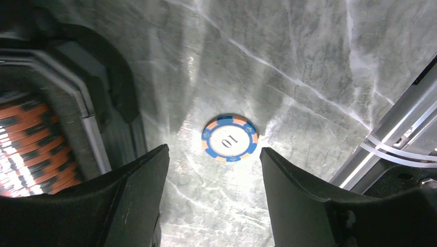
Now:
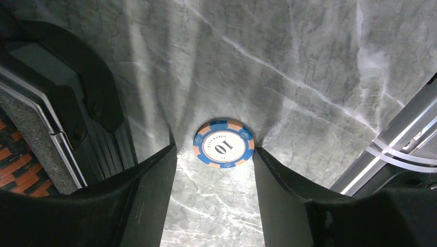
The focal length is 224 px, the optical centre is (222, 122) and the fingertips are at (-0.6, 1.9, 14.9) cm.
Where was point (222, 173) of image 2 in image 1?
[226, 166]
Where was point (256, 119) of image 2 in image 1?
[259, 115]
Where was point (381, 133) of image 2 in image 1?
[374, 129]
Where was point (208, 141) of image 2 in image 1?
[215, 136]
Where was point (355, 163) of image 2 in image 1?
[351, 159]
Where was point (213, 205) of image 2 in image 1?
[217, 199]
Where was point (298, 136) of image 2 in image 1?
[297, 131]
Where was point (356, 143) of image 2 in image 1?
[351, 139]
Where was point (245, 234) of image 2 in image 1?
[246, 230]
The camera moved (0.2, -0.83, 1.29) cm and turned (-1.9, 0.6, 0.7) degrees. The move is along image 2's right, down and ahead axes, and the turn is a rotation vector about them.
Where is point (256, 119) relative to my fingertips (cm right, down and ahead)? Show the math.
In image 1: (259, 115)
Lens distortion: small
Corrected for the turn = (259, 115) rotated by (1.9, -0.6, -0.7) degrees = (257, 107)
Disparity in y = 107 - 119 = -12 px
Pixels from centre = 107 - 122 = -15 px
Depth = (focal length × move down - pixels from centre × move ahead) / disparity = (224 × (-0.83) - (-15) × 1.29) / (-12) = (-185.92 - (-19.35)) / (-12) = -166.57 / (-12) = 13.9 cm
Right of the camera = (x - centre x) × depth / focal length = (256 - 222) × 13.9 / 224 = 2.1 cm
Down from the camera = (y - centre y) × depth / focal length = (119 - 122) × 13.9 / 224 = -0.2 cm
From the fingertips = (right, down, depth) - fingertips = (2.1, -0.2, 13.9) - (-0.6, 1.9, 14.9) = (2.7, -2.1, -1.0) cm
Would closing now pinch that exact spot? no
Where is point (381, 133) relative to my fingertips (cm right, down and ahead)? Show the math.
In image 1: (374, 129)
Lens distortion: small
Corrected for the turn = (374, 129) rotated by (1.9, -0.6, -0.7) degrees = (371, 120)
Disparity in y = 120 - 133 = -13 px
Pixels from centre = 120 - 122 = -2 px
Depth = (focal length × move down - pixels from centre × move ahead) / disparity = (224 × (-0.83) - (-2) × 1.29) / (-13) = (-185.92 - (-2.58)) / (-13) = -183.34 / (-13) = 14.1 cm
Right of the camera = (x - centre x) × depth / focal length = (381 - 222) × 14.1 / 224 = 10.0 cm
Down from the camera = (y - centre y) × depth / focal length = (133 - 122) × 14.1 / 224 = 0.7 cm
From the fingertips = (right, down, depth) - fingertips = (10.0, 0.7, 14.1) - (-0.6, 1.9, 14.9) = (10.6, -1.2, -0.8) cm
Would closing now pinch that exact spot? no
